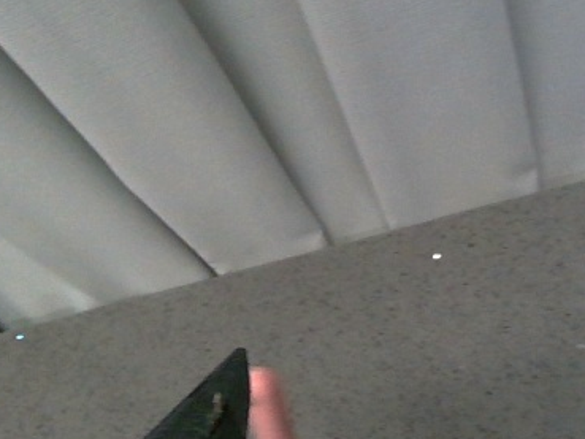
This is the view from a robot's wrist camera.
front-most of the point at x=354, y=217, the point at x=495, y=392 = The point at x=495, y=392
front-most of the point at x=581, y=203, the point at x=103, y=314 = The point at x=581, y=203
distance camera to the point at x=302, y=184 = 40 cm
the point at x=343, y=355 camera depth = 37 cm
estimated depth of the point at x=173, y=379 = 41 cm
